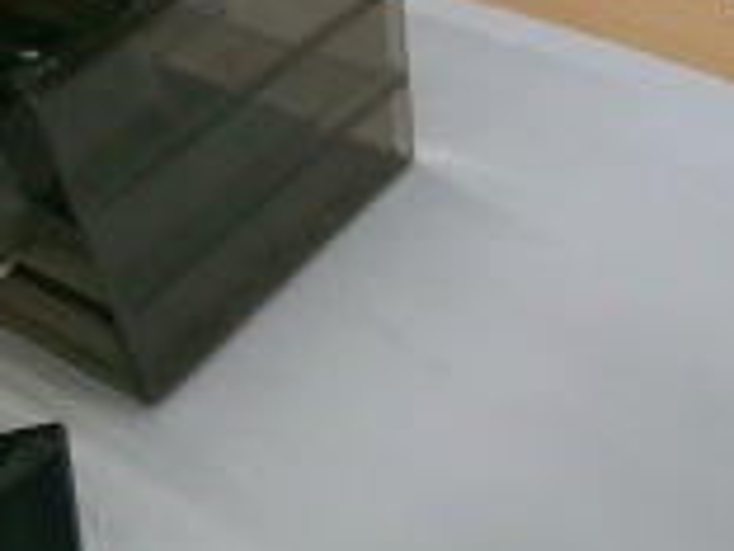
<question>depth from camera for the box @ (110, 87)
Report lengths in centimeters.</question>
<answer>Approx. 24.4 cm.</answer>
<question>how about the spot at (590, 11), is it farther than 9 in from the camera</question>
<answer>Yes.</answer>
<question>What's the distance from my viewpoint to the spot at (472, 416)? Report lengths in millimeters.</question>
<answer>Approx. 282 mm.</answer>
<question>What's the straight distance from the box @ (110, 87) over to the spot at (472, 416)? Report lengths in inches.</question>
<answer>Approx. 4.9 in.</answer>
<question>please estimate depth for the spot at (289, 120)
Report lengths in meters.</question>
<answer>Approx. 0.301 m.</answer>
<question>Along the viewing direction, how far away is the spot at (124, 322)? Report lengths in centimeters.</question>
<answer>Approx. 27.4 cm.</answer>
